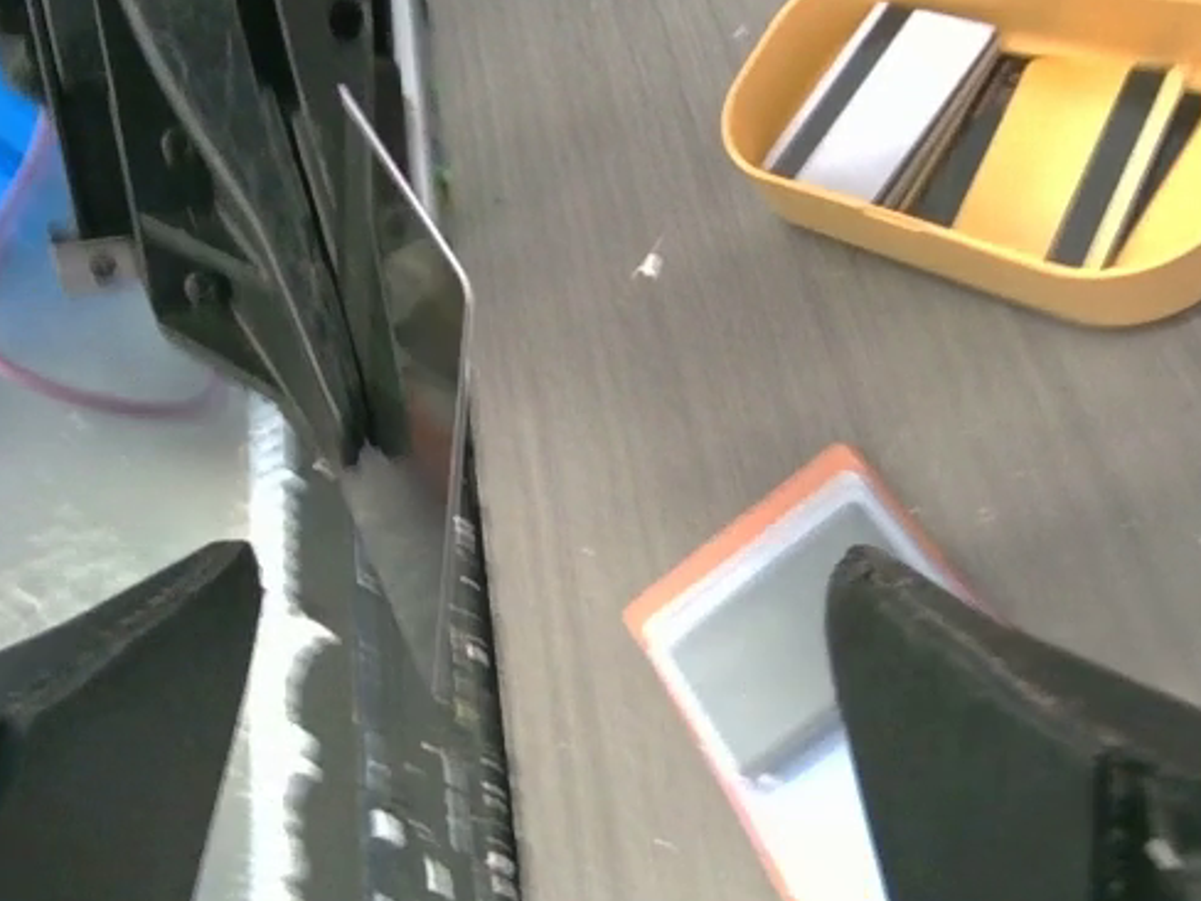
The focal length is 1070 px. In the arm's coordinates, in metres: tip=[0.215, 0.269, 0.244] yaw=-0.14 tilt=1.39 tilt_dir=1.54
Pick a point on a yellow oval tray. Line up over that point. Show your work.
Yellow oval tray: pixel (1086, 25)
Spot straight below the gripper: (909, 804)
Gap right in the picture ≈ 0.108 m
Gap up in the picture ≈ 0.246 m
Picture right, in the arm's axes = (cos(yaw), sin(yaw)) = (cos(-0.14), sin(-0.14)) = (0.990, -0.140)
Picture up, in the arm's axes = (-sin(yaw), cos(yaw)) = (0.140, 0.990)
Move = gap right × picture right + gap up × picture up = 0.108 × (0.990, -0.140) + 0.246 × (0.140, 0.990) = (0.141, 0.228) m
New position = tip + move = (0.215, 0.269) + (0.141, 0.228) = (0.356, 0.497) m
Length of the move = √(0.141² + 0.228²) = 0.268 m
Lined up before the move (within 0.02 m)? 0.268 ≥ 0.02, so no
